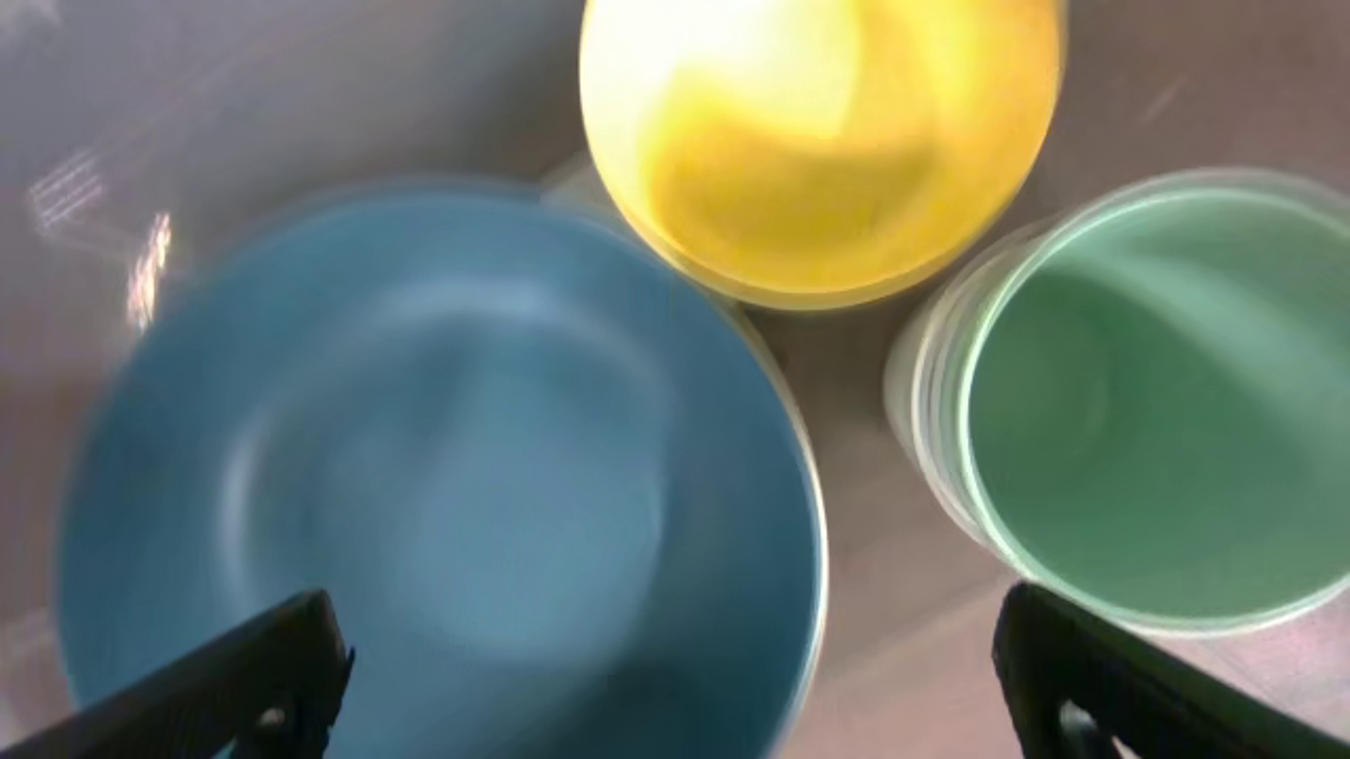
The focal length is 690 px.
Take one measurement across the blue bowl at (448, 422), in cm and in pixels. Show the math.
Actual size ≈ 19.7 cm
Edges: (79, 469), (813, 474)
Size in pixels = √((813 - 79)² + (474 - 469)²) = 734 px
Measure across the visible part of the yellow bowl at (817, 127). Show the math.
Actual size ≈ 11.6 cm
Edges: (593, 154), (1034, 154)
Size in pixels = 1034 - 593 = 441 px
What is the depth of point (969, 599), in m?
0.241
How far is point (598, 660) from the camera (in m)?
0.226
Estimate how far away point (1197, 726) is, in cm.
6.0
